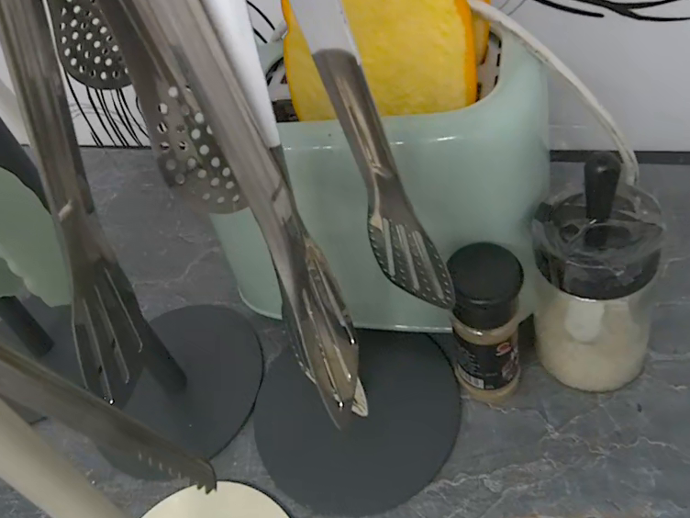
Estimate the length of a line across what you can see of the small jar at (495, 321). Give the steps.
Actual span ≈ 3.6 cm
Edges: (452, 324), (521, 320)
Span in the image = √((521 − 452)² + (324 − 320)²) = 69 px
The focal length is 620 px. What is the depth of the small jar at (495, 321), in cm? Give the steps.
Distance = focal length × actual span / span in the image = 620 × 3.6 / 69 = 32.3 cm
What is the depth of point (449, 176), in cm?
33.6
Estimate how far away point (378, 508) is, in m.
0.367
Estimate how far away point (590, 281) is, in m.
0.315
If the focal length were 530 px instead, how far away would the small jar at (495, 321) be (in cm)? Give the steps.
Distance = focal length × actual span / span in the image = 530 × 3.6 / 69 = 27.7 cm
